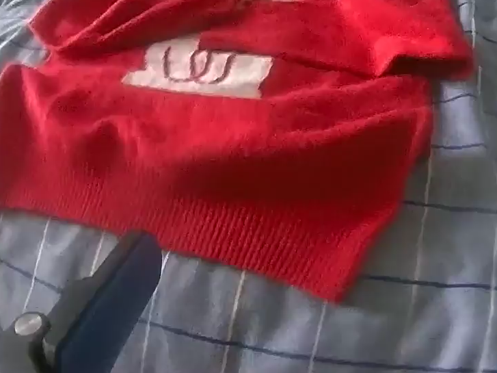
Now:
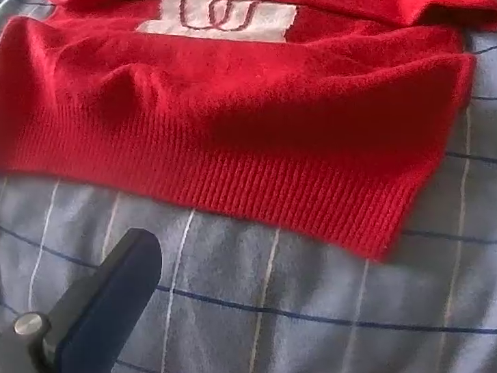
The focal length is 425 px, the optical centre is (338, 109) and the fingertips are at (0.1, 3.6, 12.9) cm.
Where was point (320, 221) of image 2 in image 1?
[282, 264]
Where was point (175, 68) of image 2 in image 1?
[154, 121]
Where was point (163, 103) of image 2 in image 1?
[141, 154]
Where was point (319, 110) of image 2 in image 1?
[281, 164]
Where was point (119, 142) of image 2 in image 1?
[103, 188]
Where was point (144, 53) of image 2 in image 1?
[127, 105]
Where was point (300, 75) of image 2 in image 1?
[262, 131]
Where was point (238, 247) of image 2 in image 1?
[207, 286]
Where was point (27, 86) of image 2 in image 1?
[21, 132]
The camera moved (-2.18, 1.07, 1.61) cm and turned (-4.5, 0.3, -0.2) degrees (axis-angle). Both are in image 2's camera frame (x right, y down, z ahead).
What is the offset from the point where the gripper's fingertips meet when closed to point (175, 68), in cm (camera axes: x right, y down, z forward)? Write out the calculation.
Same point in image 1: (154, 121)
Lens distortion: too large to triangulate
Estimated depth ≈ 23.9 cm
Right of the camera ≈ -9.7 cm
Down from the camera ≈ -2.4 cm
From the fingertips = (right, down, depth) − fingertips = (-9.7, -2.4, 23.9) − (0.1, 3.6, 12.9) = (-9.8, -6.0, 11.0) cm
Between the fingers? no
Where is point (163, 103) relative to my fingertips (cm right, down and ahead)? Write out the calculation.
Same point in image 1: (141, 154)
Lens distortion: too large to triangulate
Estimated depth ≈ 21.5 cm
Right of the camera ≈ -9.5 cm
Down from the camera ≈ -0.4 cm
From the fingertips = (right, down, depth) − fingertips = (-9.5, -0.4, 21.5) − (0.1, 3.6, 12.9) = (-9.6, -4.0, 8.6) cm
Between the fingers? no
